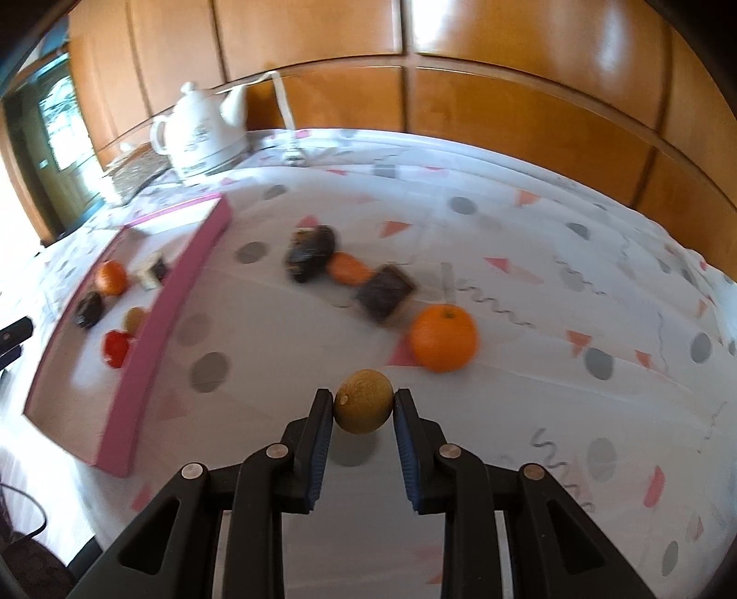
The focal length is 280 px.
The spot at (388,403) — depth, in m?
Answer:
0.115 m.
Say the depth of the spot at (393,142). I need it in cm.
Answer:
36.2 cm.
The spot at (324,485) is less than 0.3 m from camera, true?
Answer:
Yes.
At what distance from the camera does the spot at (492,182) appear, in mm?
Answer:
254 mm.
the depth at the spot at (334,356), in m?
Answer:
0.174 m.
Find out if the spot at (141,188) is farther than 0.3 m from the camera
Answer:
Yes.
